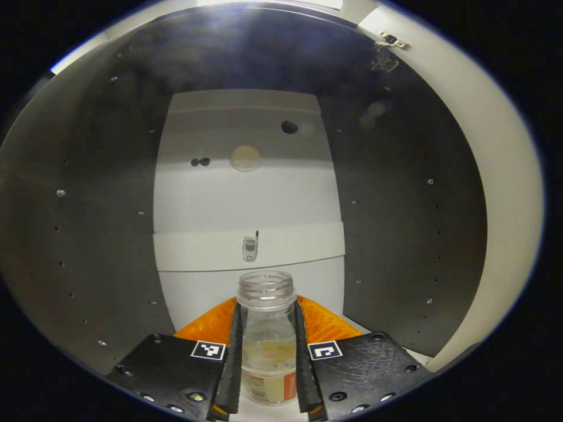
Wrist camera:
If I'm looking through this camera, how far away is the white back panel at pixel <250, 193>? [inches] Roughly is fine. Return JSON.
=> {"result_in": 13}
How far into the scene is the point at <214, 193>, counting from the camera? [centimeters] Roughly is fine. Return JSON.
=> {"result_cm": 31}
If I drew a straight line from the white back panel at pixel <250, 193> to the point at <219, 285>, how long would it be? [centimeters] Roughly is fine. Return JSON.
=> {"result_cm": 19}
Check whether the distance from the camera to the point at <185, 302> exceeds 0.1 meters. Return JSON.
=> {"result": true}
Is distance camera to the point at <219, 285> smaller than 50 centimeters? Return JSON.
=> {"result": true}
